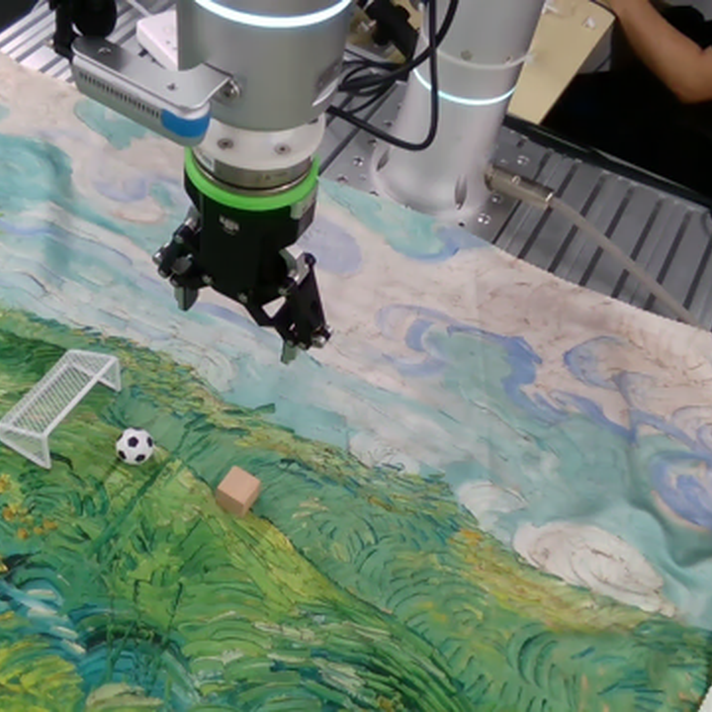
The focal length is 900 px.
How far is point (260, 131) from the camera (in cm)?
52.3
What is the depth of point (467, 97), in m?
1.02
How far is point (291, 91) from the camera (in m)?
0.50
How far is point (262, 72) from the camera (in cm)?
48.9
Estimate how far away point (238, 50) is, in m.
0.48
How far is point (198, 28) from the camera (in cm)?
48.5
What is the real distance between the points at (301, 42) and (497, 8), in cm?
52.6
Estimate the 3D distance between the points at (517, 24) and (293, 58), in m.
0.55
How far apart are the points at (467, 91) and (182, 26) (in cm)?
58.1
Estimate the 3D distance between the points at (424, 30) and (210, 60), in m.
0.59
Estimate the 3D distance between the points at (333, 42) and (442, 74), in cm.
54.8
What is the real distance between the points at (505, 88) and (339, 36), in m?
0.58
